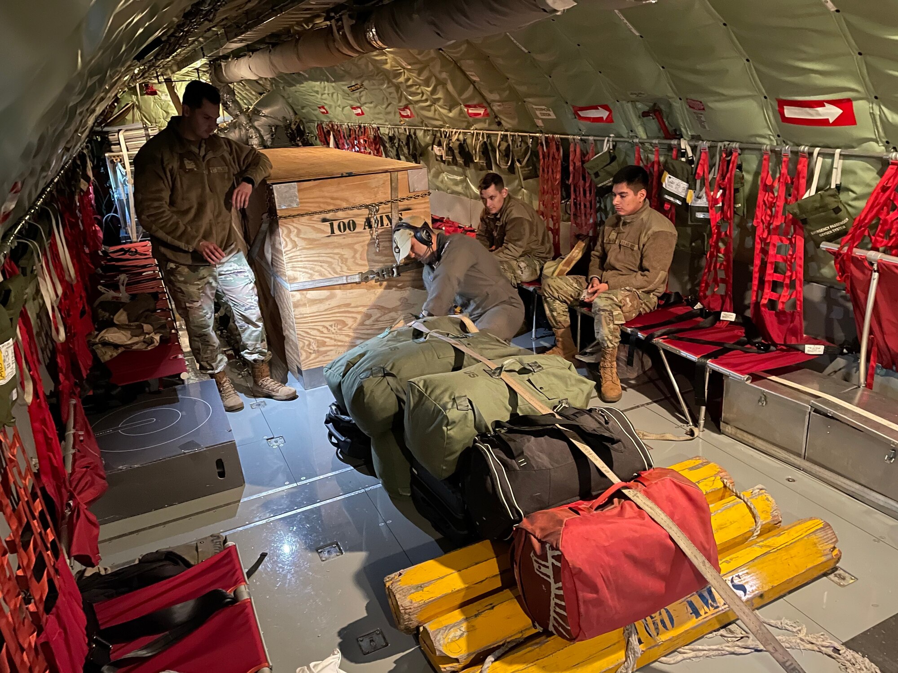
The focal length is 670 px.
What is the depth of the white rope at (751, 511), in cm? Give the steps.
Edges: (755, 486), (755, 537)
True size ≈ 24.2 cm
Size in pixels = 537 - 486 = 51 px
Distance from the camera = focal length × true size / size in pixels = 670 × 24.2 / 51 = 317.9 cm
